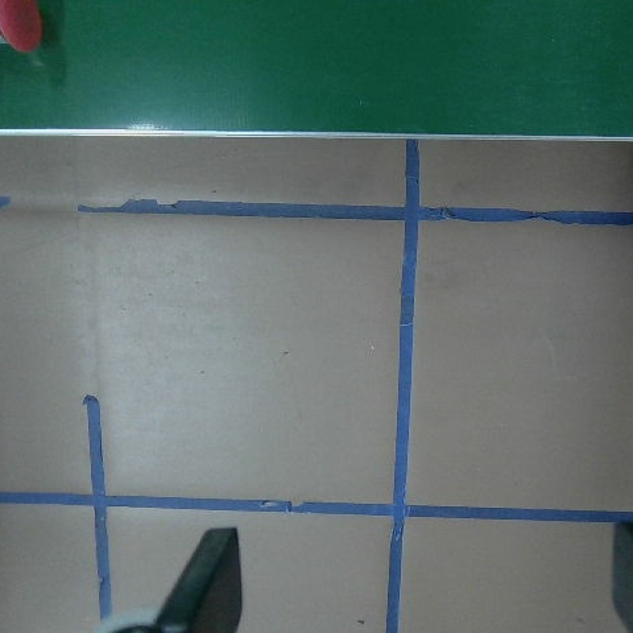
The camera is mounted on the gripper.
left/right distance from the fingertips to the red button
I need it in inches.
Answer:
left by 8.7
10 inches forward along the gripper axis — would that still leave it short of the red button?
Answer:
No.
